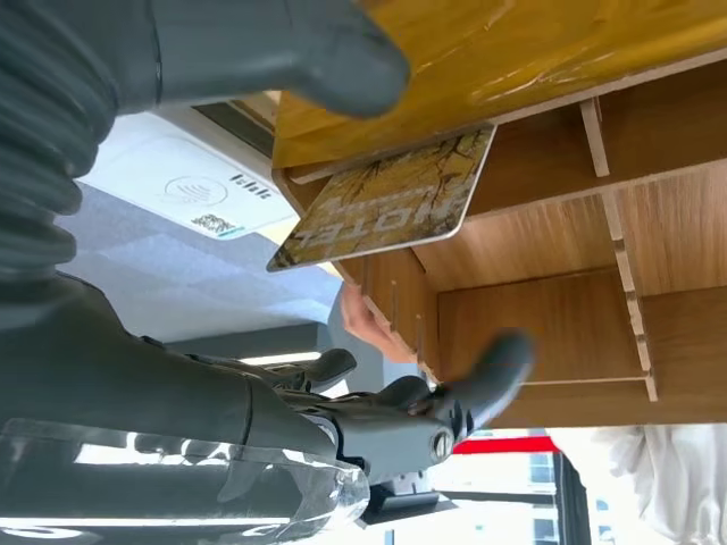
**From where this photo was taken, how far away is the word HOTEL near <387, 221>, in m?**
0.132

**Can you tell how far pixel <561, 366> is from the camera, in m?**
0.223

**What's the range from the camera to pixel <515, 240>, in m?**
0.231

**how far is it pixel <205, 187> to pixel <686, 438>
Measure in m.**
0.712

**Please tell me the depth of pixel <205, 187> as seen from the camera. Measure in m.**
0.261

**At what distance from the camera does pixel <686, 438> appear, in m?**
0.641

**depth from camera for pixel <486, 254>
Measure in m.**
0.242

**Tell me how far into the scene pixel <504, 66> sits, measured from the camera. Measure in m.**
0.140

